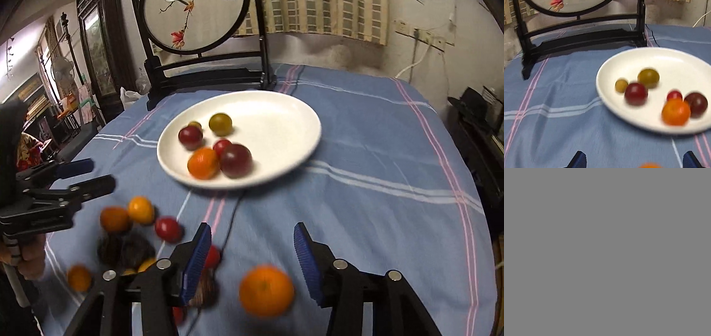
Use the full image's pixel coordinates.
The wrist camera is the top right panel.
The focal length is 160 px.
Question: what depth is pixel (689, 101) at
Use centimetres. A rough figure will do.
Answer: About 21 cm

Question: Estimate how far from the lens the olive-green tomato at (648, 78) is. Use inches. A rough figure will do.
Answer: About 11 in

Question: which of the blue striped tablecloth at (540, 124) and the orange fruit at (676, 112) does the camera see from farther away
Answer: The blue striped tablecloth

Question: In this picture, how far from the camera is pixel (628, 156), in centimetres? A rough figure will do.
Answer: About 19 cm

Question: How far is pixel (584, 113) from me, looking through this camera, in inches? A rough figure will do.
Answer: About 10 in

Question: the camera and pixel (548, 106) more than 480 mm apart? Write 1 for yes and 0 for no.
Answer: 0

